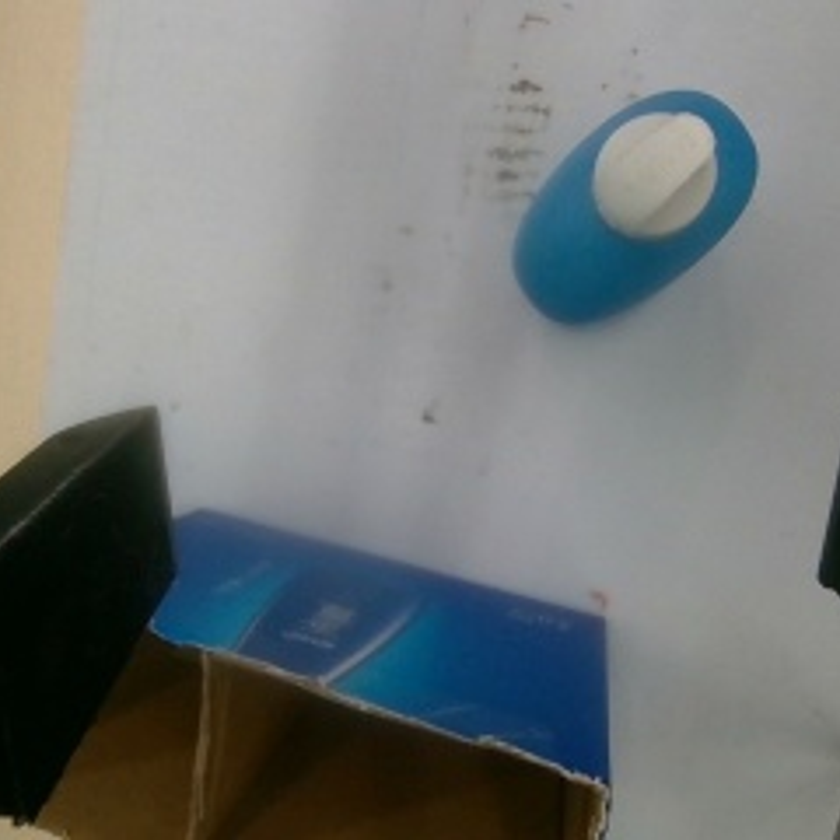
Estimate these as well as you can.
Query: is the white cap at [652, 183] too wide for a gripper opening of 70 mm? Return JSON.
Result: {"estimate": false}
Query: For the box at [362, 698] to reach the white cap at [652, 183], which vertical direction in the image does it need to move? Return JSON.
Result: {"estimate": "up"}
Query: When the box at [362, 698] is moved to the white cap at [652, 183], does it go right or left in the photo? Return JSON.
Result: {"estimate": "right"}
